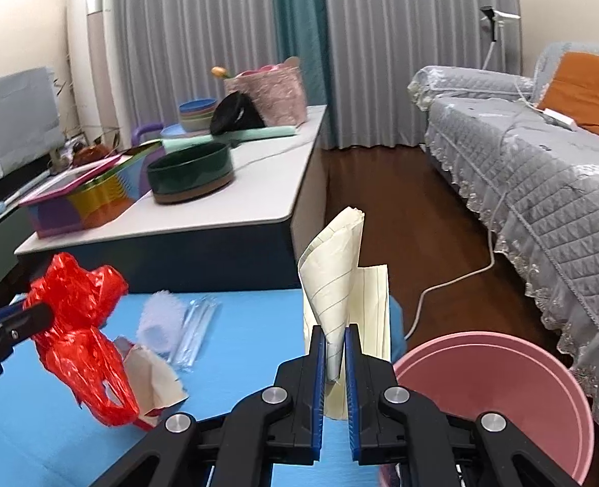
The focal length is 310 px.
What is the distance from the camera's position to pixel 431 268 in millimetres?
883

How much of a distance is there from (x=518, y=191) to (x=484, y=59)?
1.66m

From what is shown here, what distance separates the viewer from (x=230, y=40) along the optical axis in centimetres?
178.7

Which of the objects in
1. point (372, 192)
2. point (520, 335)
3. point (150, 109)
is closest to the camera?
point (520, 335)

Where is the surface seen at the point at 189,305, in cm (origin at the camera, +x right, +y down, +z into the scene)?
(-14.6, 7.9, 38.9)

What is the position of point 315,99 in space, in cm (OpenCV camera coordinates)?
(8.7, -94.8, 191.0)

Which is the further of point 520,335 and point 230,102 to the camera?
point 230,102

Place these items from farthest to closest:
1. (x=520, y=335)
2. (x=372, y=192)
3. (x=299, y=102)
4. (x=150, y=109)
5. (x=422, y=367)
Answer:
(x=150, y=109), (x=372, y=192), (x=299, y=102), (x=520, y=335), (x=422, y=367)

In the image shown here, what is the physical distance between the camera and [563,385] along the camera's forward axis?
230 mm

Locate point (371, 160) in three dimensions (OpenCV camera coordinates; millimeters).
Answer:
(442, -528, 1877)

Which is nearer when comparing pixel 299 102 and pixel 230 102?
pixel 230 102

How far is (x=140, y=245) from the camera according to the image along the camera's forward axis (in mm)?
385

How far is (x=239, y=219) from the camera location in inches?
14.12

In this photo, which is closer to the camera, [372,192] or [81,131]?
[372,192]

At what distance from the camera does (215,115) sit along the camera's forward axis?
77.0cm

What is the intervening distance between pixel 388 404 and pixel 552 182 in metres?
0.68

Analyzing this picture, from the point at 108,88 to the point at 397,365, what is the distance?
7.328ft

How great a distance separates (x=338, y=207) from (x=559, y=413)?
46.05 inches

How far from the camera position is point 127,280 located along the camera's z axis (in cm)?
42.1

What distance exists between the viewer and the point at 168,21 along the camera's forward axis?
1.70 metres

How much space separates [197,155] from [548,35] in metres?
2.09

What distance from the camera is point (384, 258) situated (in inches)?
38.16

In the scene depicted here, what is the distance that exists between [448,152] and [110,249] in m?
1.27
